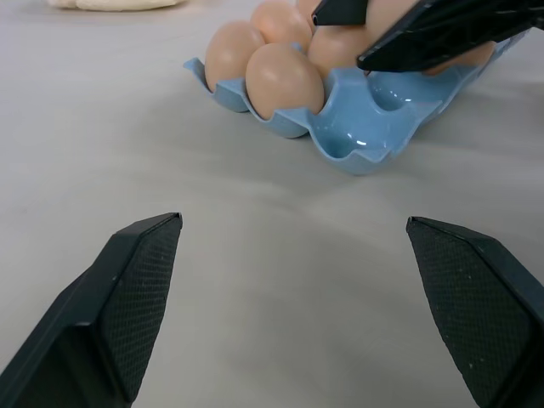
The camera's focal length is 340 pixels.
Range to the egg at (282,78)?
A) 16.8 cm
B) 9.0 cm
A
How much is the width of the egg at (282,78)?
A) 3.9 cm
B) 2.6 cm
A
